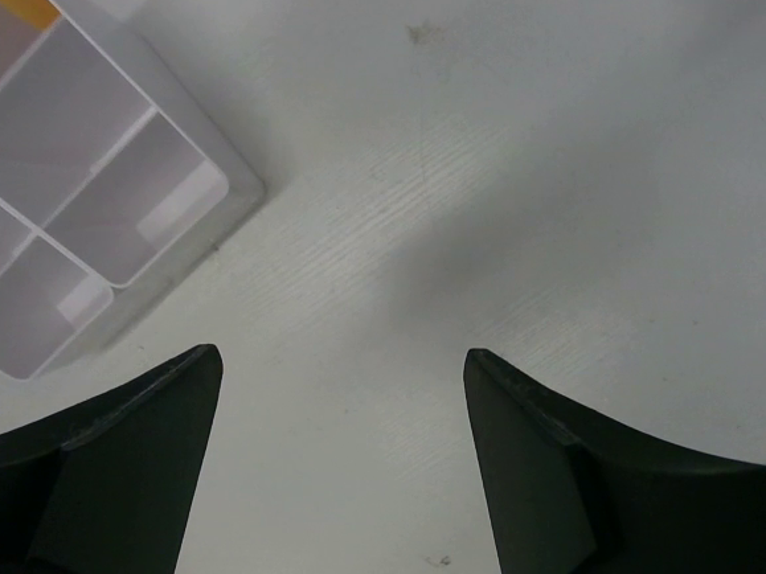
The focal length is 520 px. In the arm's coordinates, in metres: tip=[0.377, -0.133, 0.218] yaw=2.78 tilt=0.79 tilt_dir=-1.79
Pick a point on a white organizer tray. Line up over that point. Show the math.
White organizer tray: at (91, 183)
Spot straight below the gripper: (393, 293)
Error right in the image ~ -0.156 m
Error up in the image ~ 0.064 m
Image right, in the arm's axes = (cos(yaw), sin(yaw)) = (cos(2.78), sin(2.78)) = (-0.935, 0.354)
Image up, in the arm's axes = (-sin(yaw), cos(yaw)) = (-0.354, -0.935)
Move = error right * image right + error up * image up = -0.156 * (-0.935, 0.354) + 0.064 * (-0.354, -0.935) = (0.123, -0.115) m
New position = tip + move = (0.377, -0.133) + (0.123, -0.115) = (0.500, -0.248) m
Distance to move = sqrt(0.123**2 + (-0.115)**2) = 0.168 m
Lined up before moving (within 0.02 m)? 0.168 >= 0.02, so no
